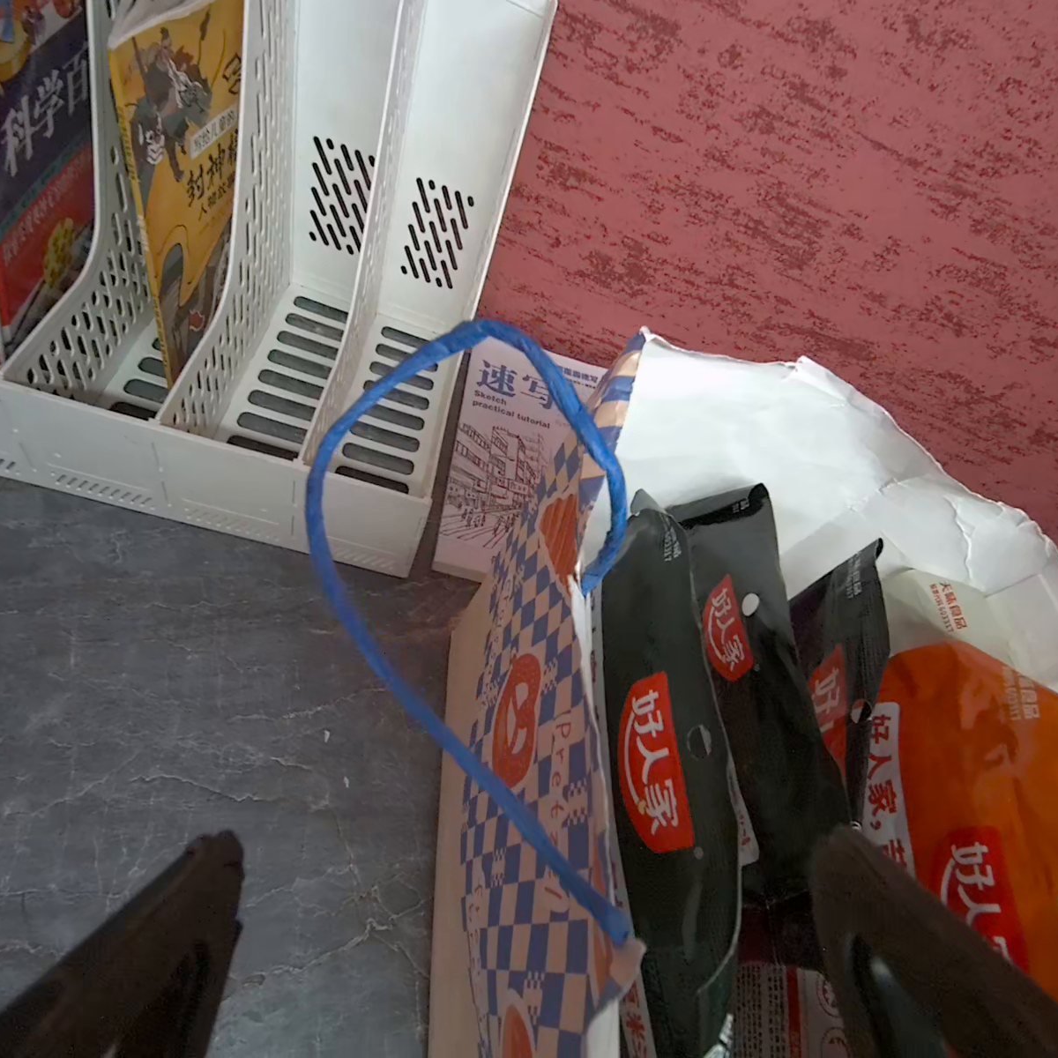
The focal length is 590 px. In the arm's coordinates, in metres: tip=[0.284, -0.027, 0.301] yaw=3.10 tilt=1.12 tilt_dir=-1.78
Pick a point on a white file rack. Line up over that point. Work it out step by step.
White file rack: at (202, 443)
Where the gripper would land: (349, 945)
Offset right in the image ≈ -0.129 m
Offset up in the image ≈ 0.220 m
Image right, in the arm's axes = (cos(yaw), sin(yaw)) = (cos(3.10), sin(3.10)) = (-0.999, 0.042)
Image up, in the arm's axes = (-sin(yaw), cos(yaw)) = (-0.042, -0.999)
Move = offset right · image right + offset up · image up = -0.129 · (-0.999, 0.042) + 0.220 · (-0.042, -0.999) = (0.120, -0.225) m
Goal = tip + move = (0.284, -0.027) + (0.120, -0.225) = (0.404, -0.252) m
Length of the move = √(0.120² + (-0.225)²) = 0.255 m
Already lined up (within 0.02 m)? 0.255 ≥ 0.02, so no
